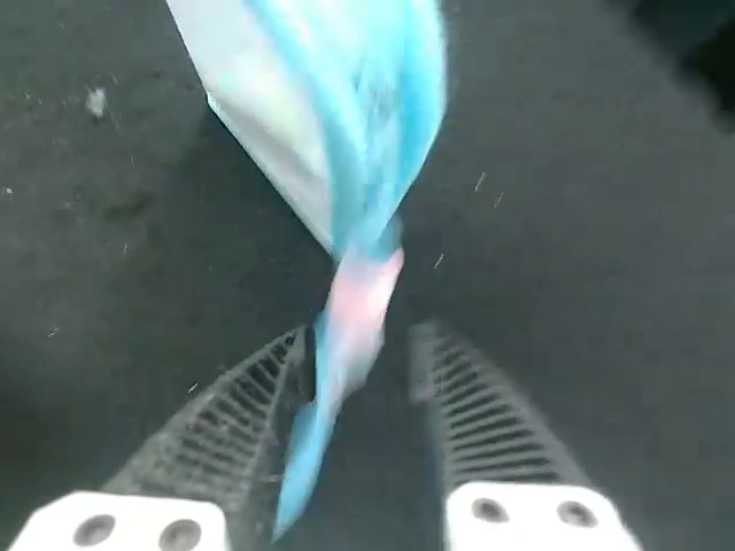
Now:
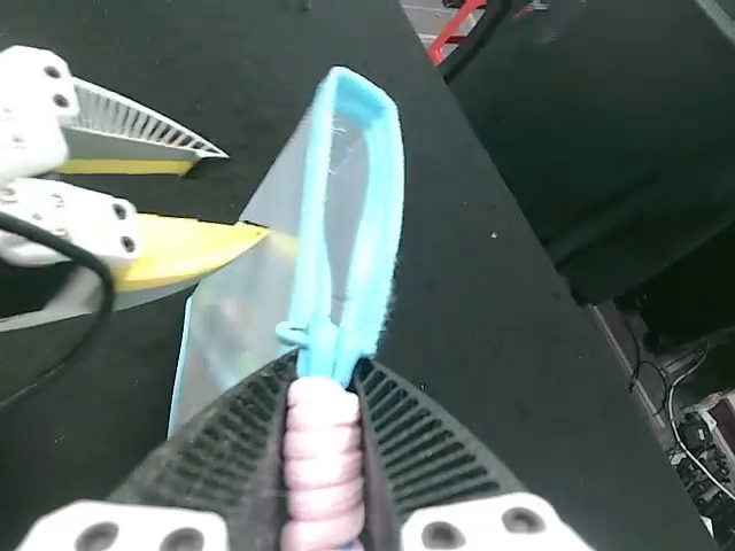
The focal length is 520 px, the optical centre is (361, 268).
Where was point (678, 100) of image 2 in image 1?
out of view
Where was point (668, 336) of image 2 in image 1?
out of view
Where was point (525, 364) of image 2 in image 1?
[628, 137]
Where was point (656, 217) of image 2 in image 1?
out of view
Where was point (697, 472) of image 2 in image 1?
out of view
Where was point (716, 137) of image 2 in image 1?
out of view
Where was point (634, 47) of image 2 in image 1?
out of view
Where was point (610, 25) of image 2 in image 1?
out of view
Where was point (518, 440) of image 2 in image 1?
[639, 230]
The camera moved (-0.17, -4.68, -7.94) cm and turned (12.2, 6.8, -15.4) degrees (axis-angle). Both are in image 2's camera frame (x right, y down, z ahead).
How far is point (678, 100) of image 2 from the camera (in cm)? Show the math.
In image 1: out of view, so can't triangulate
Estimated depth: about 56.9 cm
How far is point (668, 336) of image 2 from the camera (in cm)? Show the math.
In image 1: out of view, so can't triangulate
Estimated depth: about 107.4 cm
